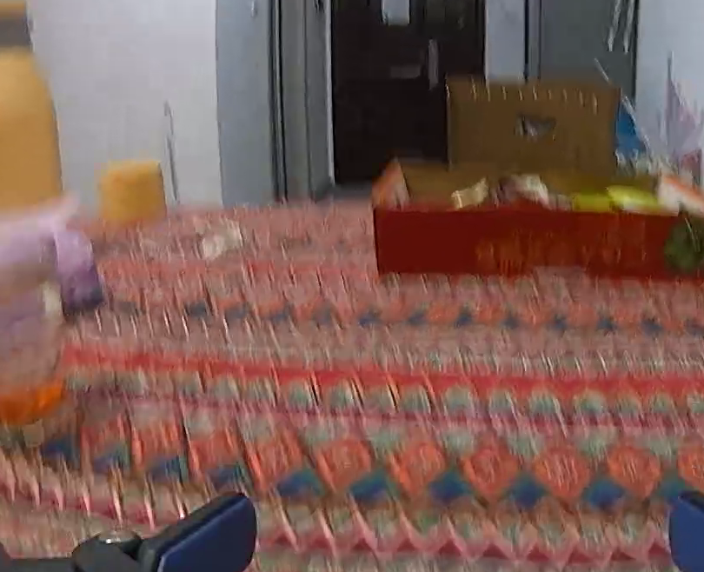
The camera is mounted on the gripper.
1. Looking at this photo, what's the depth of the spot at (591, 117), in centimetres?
Approximately 138 cm.
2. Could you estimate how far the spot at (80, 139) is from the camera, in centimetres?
Approximately 306 cm.
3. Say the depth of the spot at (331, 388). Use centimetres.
Approximately 39 cm.
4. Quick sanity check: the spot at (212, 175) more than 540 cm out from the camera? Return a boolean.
False
